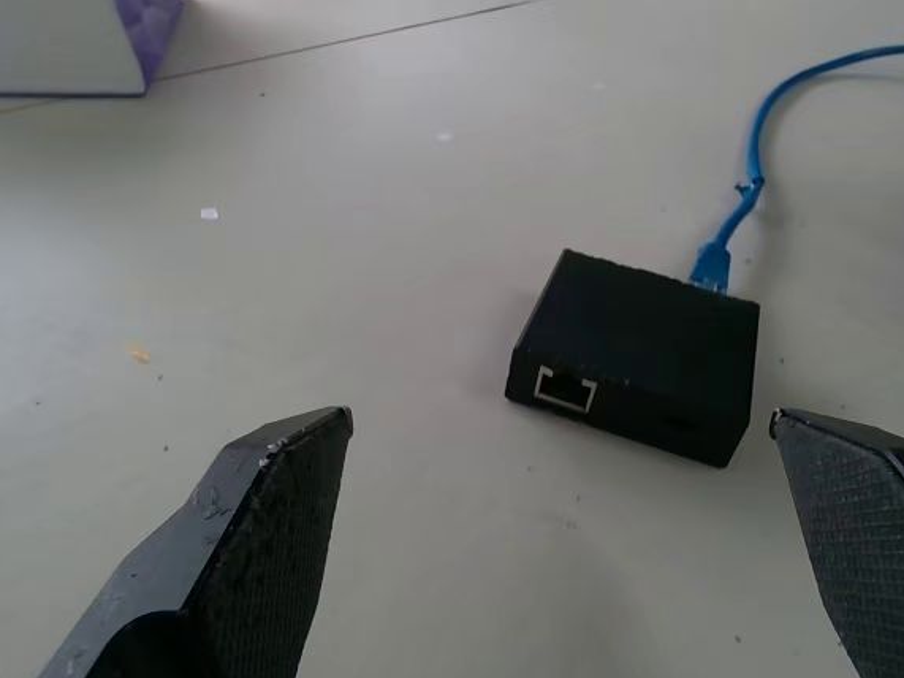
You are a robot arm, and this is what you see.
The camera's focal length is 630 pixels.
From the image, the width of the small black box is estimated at 54 millimetres.
